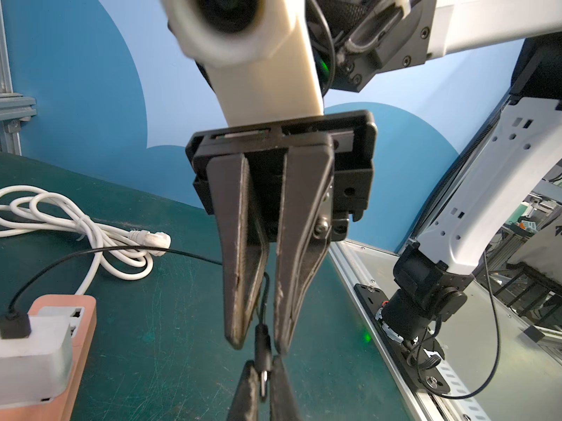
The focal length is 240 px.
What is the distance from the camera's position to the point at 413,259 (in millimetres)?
372

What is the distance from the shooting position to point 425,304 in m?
0.349

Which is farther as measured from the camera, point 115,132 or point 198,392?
point 115,132

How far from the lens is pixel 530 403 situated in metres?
0.403

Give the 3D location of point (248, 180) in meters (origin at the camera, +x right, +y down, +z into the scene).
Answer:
(-0.017, -0.013, 0.118)

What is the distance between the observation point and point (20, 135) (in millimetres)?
409

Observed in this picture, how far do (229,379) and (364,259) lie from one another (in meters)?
0.459

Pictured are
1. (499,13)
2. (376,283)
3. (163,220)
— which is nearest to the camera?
(499,13)

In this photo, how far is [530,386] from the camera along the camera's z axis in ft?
1.447

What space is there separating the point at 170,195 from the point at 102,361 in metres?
0.357

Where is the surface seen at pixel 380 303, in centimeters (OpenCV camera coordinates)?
(18.7, 16.6, 45.3)

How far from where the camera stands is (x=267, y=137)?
0.124m

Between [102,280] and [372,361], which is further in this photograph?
[372,361]

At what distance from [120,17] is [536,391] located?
0.929 m

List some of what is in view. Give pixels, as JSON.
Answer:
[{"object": "coiled cord", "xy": [50, 215]}, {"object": "cable plug", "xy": [262, 339]}]

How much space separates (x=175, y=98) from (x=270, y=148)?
40.9 cm

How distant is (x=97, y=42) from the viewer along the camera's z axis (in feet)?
1.272

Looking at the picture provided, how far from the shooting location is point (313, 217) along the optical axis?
108 millimetres
